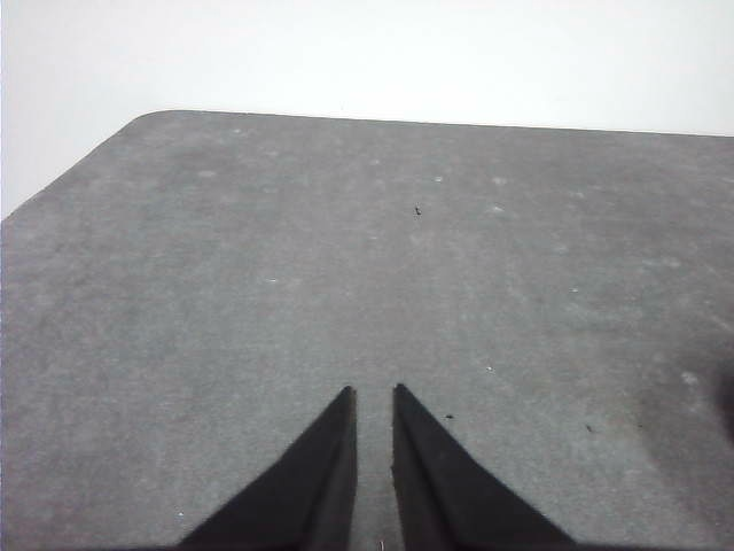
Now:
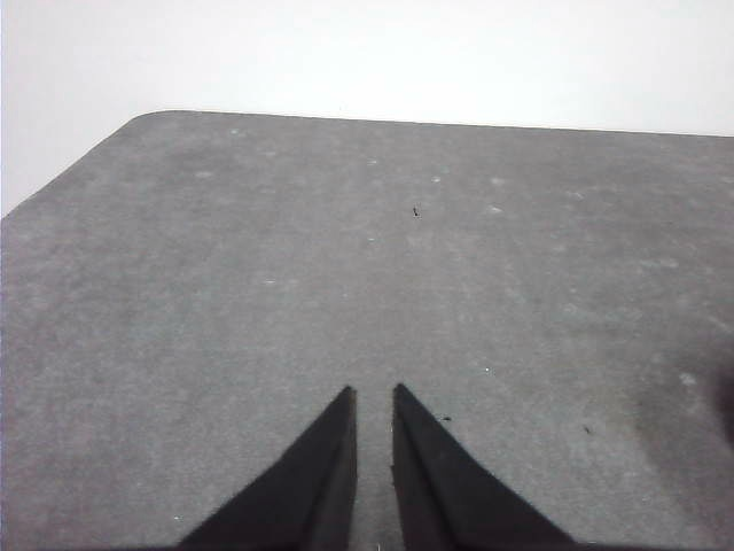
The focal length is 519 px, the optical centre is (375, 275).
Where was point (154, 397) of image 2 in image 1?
[158, 395]
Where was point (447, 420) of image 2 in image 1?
[449, 418]
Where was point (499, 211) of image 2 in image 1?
[501, 211]
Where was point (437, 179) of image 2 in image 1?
[439, 179]
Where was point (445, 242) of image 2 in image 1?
[447, 242]
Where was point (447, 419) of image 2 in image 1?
[450, 417]
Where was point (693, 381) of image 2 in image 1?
[695, 380]
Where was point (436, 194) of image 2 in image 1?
[438, 194]
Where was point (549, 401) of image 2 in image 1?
[551, 399]
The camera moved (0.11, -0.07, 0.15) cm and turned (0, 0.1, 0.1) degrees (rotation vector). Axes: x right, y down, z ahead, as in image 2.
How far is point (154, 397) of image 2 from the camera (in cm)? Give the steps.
Match in image 1: (158, 395)
Lens distortion: small
Without the rotation = (158, 395) rotated by (0, -0.1, -0.1) degrees = (157, 395)
Disparity in x = 157 - 154 = 3 px, too small to triangulate
Depth ≈ 27.1 cm
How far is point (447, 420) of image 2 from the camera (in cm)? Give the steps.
Match in image 1: (449, 418)
Lens distortion: small
Without the rotation = (449, 418) rotated by (0, -0.1, -0.1) degrees = (448, 418)
Disparity in y = 418 - 420 = -2 px, too small to triangulate
Depth ≈ 26.8 cm
